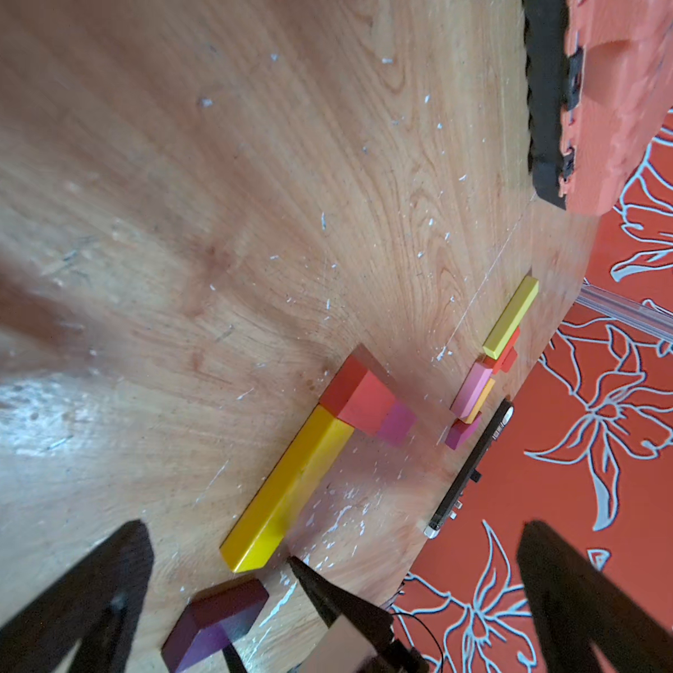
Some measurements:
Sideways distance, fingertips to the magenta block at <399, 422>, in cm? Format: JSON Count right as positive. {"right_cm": 5}
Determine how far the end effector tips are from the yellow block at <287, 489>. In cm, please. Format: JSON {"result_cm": 11}
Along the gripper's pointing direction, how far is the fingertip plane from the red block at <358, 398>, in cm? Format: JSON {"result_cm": 11}
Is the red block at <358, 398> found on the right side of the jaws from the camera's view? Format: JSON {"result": true}
